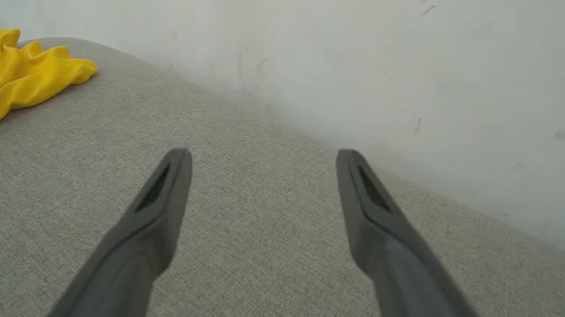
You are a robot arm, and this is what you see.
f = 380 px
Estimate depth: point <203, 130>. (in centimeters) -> around 35.8 centimeters
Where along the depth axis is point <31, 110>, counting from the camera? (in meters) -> around 0.341 meters
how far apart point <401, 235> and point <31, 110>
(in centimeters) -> around 37.2 centimeters
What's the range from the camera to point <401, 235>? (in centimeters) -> around 8.1 centimeters
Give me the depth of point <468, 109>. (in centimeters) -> around 39.7 centimeters
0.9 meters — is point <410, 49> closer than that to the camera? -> yes
